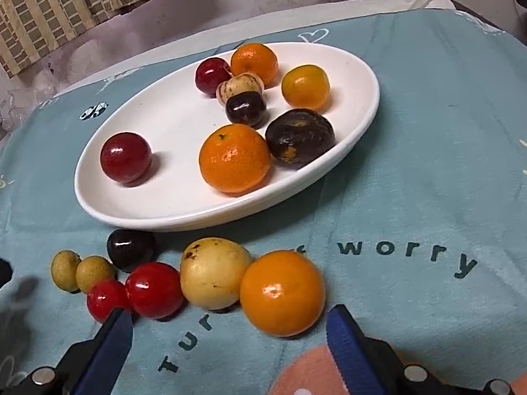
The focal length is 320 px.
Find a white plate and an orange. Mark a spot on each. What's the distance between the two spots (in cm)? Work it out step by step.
White plate: at (170, 114), depth: about 31.9 cm
Orange: at (283, 288), depth: about 12.5 cm
Offset across the image: about 16.7 cm
Depth offset = 31.9 - 12.5 = 19.4 cm
Total distance = sqrt(offset across the image^2 + depth offset^2) = sqrt(16.7^2 + 19.4^2) = 25.6 cm
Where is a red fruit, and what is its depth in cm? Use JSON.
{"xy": [153, 286], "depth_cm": 16.1}
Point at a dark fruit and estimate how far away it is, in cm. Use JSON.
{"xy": [300, 135], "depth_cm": 18.1}
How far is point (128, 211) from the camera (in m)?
0.22
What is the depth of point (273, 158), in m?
0.21
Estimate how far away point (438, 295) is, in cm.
11.9
